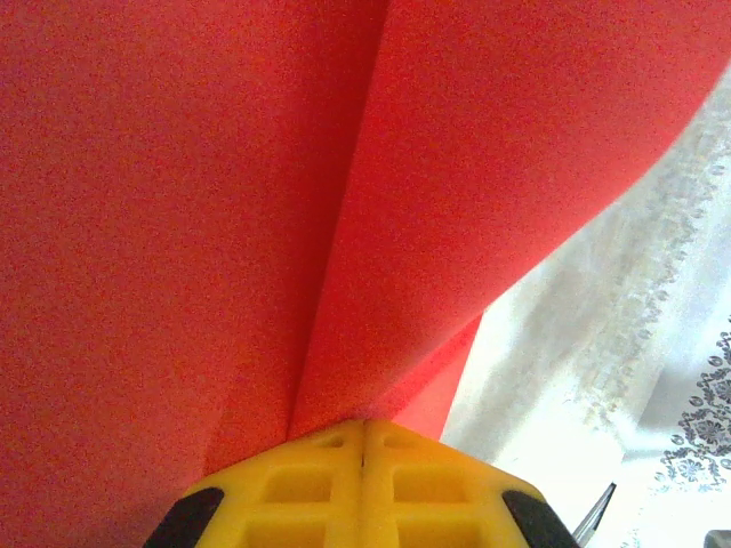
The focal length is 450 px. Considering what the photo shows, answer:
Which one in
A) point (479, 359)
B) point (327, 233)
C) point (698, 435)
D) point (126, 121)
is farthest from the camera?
point (698, 435)

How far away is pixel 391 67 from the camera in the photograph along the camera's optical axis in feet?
0.237

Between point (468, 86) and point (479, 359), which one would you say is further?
point (479, 359)

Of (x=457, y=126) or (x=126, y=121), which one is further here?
(x=457, y=126)

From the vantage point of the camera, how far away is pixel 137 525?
67 millimetres

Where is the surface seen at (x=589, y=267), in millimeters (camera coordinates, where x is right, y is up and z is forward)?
(91, 4, 175)

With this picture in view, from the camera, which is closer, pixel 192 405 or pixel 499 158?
pixel 192 405

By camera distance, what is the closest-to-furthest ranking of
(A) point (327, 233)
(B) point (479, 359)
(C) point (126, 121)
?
(C) point (126, 121)
(A) point (327, 233)
(B) point (479, 359)

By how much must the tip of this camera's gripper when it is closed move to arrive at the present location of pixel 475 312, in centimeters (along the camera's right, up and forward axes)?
(2.7, 2.6, 1.3)

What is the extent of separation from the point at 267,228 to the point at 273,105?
1.7 centimetres

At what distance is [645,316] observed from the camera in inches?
12.32

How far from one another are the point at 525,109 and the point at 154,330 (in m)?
0.083

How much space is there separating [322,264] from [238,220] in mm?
19

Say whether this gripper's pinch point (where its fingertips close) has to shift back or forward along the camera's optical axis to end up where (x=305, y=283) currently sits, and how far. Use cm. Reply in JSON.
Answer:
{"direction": "back", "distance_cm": 1.7}

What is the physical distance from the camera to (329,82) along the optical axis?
0.065 m

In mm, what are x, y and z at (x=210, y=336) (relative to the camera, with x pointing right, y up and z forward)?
(-22, -9, 67)

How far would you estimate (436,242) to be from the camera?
0.091 m

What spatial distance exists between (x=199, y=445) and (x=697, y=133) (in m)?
0.277

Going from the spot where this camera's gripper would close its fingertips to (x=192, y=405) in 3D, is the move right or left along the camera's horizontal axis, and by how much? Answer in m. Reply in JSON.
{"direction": "left", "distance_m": 0.026}

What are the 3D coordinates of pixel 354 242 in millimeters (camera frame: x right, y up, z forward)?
(-1, 6, 80)

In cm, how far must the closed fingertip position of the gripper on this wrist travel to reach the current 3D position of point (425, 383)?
2.4

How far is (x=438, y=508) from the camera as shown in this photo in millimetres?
59

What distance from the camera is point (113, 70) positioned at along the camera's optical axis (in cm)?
4.8

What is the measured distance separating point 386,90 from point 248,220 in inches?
1.25

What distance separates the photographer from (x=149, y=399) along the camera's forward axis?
6.3 cm

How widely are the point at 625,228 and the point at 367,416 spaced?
158 millimetres

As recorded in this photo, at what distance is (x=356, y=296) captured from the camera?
84 mm
